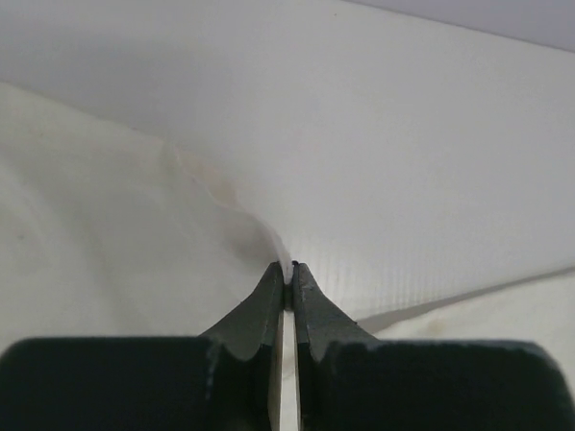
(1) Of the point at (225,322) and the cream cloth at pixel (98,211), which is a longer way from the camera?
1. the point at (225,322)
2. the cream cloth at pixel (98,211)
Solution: 2
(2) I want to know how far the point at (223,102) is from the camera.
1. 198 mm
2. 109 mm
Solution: 1
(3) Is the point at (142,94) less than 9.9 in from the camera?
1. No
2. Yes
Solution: 2
